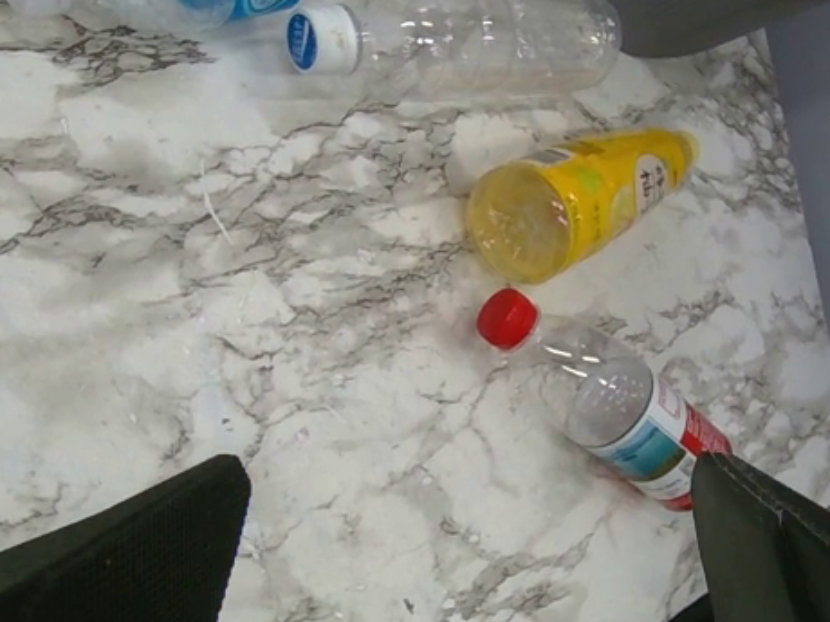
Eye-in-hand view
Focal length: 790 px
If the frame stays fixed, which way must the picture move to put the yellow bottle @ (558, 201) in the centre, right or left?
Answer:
left
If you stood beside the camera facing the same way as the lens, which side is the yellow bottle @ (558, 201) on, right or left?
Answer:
right
